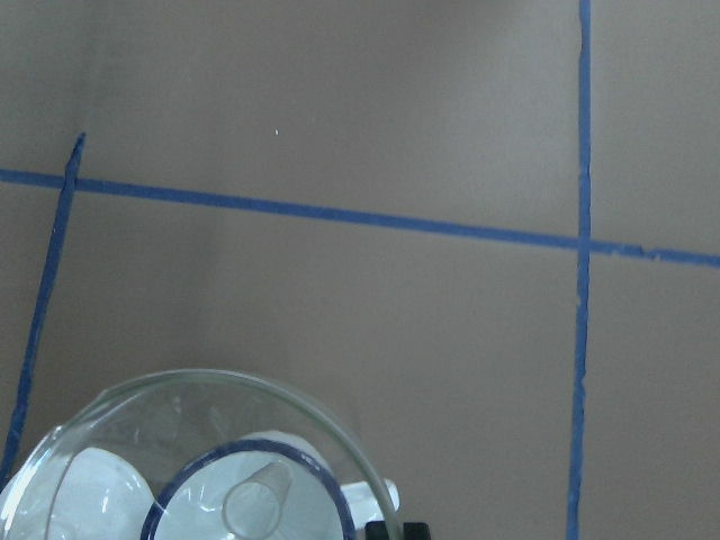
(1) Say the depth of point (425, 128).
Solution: 42.1 cm
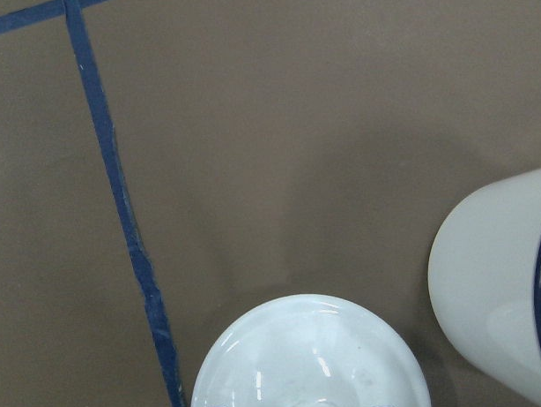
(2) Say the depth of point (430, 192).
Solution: 20.7 cm
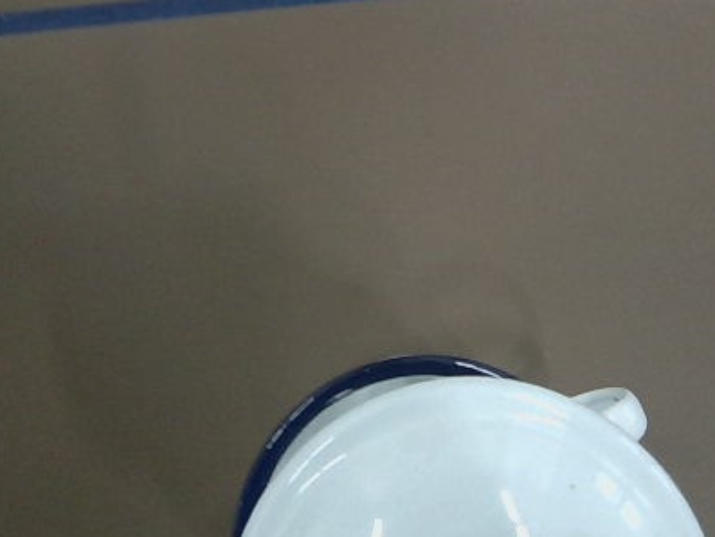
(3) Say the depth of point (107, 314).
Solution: 35.9 cm
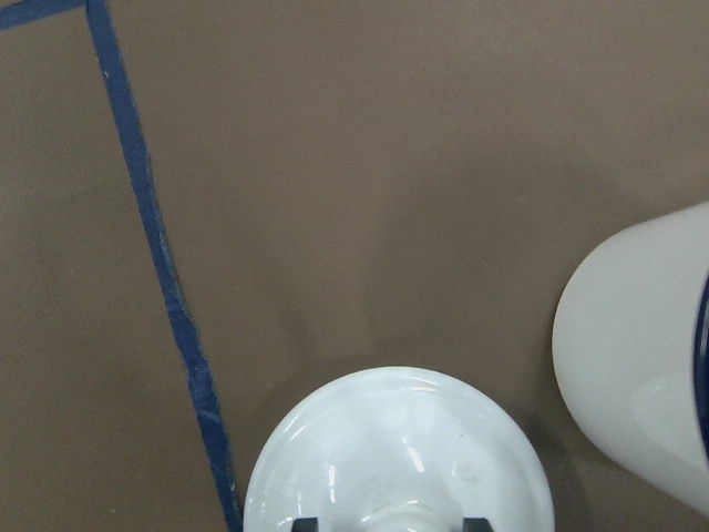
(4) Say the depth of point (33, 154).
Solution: 20.8 cm
